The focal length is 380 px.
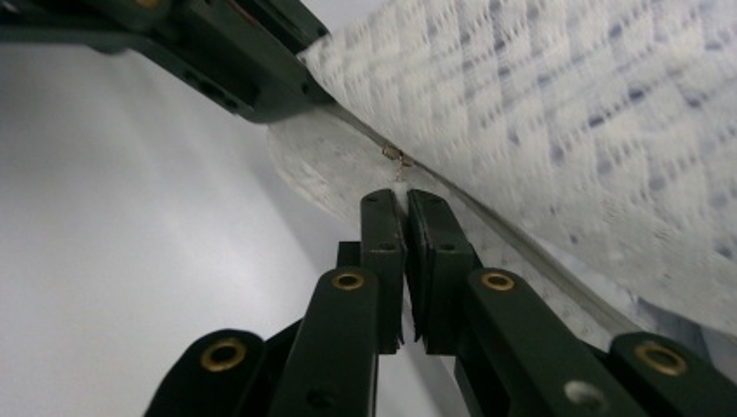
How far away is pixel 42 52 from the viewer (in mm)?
145

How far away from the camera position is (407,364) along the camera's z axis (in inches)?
4.71

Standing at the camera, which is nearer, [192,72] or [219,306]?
[192,72]

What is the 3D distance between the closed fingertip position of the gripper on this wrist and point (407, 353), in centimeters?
4.1

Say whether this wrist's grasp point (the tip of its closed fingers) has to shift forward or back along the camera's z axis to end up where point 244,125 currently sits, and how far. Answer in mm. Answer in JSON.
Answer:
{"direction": "forward", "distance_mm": 27}

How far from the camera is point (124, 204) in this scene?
131 millimetres

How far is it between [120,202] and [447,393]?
12.7 cm

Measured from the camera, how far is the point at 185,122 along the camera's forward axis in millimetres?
140

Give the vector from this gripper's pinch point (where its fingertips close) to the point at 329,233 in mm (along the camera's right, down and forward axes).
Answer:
(-22, 2, 17)

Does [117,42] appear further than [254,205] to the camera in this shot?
No

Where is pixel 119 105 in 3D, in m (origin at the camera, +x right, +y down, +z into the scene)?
(-0.094, -0.039, 0.141)

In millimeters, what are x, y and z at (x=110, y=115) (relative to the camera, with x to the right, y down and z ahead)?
(-96, -35, 140)

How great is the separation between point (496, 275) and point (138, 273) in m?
0.114

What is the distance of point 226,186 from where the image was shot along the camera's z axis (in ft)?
0.437

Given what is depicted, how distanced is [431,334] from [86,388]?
4.39 inches

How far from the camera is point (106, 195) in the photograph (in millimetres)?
132

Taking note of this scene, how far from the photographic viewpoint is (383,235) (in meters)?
0.082

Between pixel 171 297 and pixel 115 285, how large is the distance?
0.77 inches

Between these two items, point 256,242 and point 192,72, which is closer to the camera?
point 192,72

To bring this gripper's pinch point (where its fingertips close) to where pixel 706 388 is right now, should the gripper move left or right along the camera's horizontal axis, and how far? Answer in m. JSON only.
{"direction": "right", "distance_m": 0.035}

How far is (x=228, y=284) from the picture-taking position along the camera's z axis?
0.124 meters

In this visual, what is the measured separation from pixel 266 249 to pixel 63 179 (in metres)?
0.078

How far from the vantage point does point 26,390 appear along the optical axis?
0.375 ft

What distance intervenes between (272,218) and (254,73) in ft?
0.194

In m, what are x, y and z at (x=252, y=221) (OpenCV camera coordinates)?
(-0.040, 0.005, 0.130)
